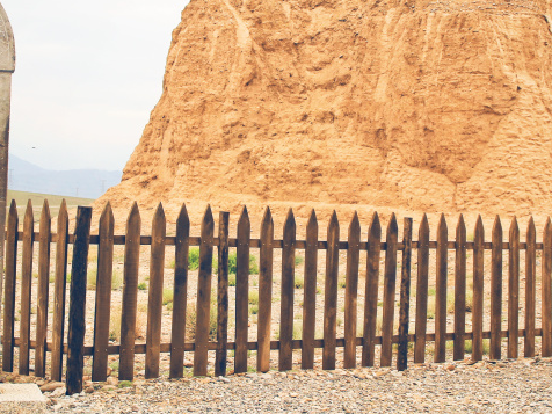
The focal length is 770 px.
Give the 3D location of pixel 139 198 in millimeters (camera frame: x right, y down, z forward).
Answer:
(-3994, -247, 22565)

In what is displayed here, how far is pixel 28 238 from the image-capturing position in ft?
20.4

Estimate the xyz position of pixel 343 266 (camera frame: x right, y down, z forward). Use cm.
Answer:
(140, 121, 1588)

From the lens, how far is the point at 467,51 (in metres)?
18.8

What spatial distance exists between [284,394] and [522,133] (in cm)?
1353

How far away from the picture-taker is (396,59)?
20.2 m

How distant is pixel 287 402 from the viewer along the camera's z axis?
577 centimetres

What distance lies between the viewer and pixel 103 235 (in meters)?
5.92

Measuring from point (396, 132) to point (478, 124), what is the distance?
2344 millimetres

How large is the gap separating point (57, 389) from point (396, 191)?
14.1m

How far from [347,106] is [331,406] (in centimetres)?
1630

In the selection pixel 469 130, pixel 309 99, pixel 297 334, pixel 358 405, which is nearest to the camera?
pixel 358 405

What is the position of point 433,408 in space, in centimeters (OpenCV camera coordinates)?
(119, 152, 588)

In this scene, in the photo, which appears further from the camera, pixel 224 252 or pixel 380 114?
pixel 380 114

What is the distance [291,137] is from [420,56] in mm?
4288

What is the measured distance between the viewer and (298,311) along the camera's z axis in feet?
34.7

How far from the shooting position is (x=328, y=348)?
663 centimetres

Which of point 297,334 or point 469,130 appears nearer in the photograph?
point 297,334

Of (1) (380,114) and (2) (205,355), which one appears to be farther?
(1) (380,114)

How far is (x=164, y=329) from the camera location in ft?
27.9

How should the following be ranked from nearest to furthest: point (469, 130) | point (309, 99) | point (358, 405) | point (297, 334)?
point (358, 405) < point (297, 334) < point (469, 130) < point (309, 99)

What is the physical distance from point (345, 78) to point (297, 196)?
12.5 feet

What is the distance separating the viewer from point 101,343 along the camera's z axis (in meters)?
5.96
